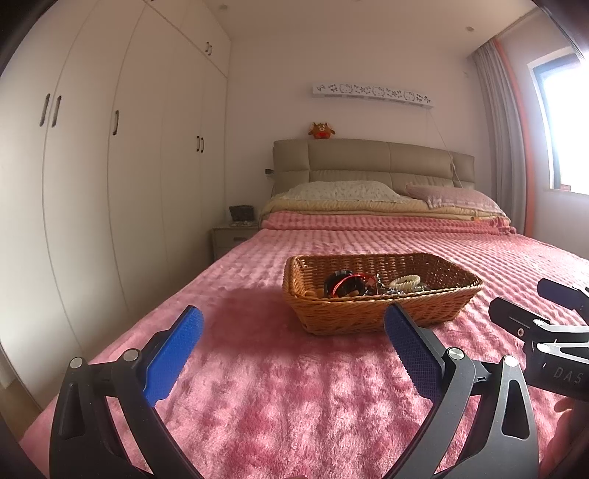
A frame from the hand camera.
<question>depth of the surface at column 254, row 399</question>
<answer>16.8cm</answer>
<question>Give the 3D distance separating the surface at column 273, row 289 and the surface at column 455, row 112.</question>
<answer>249.2cm</answer>
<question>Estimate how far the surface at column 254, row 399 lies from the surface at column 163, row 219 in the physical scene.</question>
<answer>128.7cm</answer>
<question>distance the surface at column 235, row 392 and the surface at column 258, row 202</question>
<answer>195.1cm</answer>
